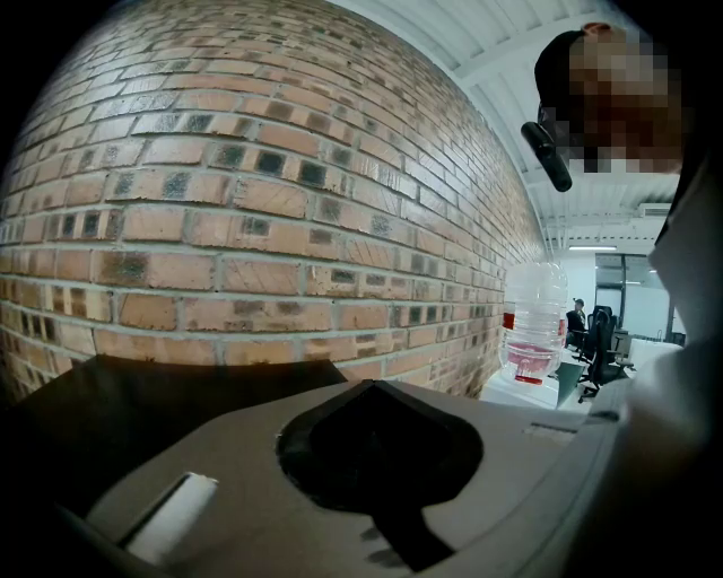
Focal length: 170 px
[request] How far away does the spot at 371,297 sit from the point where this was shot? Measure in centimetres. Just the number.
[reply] 33.1
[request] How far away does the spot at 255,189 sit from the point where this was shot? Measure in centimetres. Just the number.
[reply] 21.0
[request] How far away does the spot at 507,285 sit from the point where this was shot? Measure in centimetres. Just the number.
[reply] 55.9
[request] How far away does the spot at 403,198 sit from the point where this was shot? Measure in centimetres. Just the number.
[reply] 36.2
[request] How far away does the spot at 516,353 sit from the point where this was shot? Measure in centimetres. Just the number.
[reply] 47.3
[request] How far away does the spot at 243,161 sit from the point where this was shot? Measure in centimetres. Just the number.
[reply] 19.2
